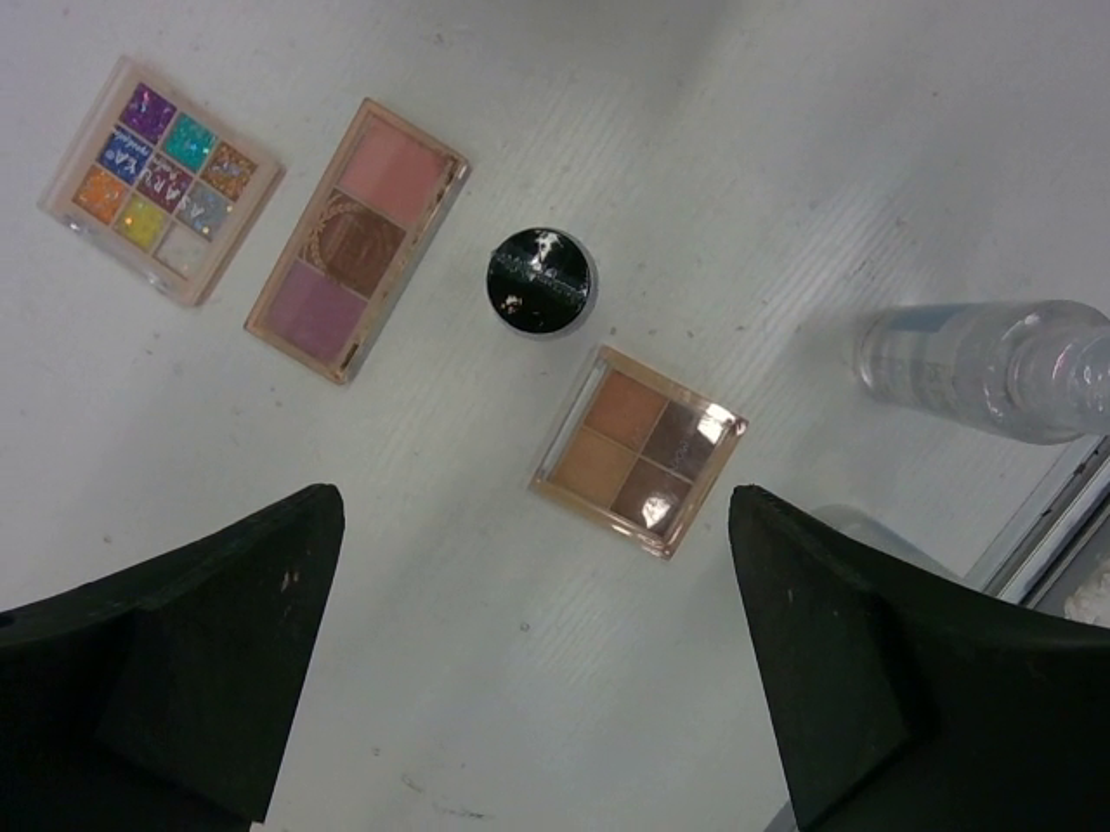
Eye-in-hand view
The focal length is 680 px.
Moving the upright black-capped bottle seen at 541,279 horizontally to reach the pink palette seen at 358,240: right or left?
left

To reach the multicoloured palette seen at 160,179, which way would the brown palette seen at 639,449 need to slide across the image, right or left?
left

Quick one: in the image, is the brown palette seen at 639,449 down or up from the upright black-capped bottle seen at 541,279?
down

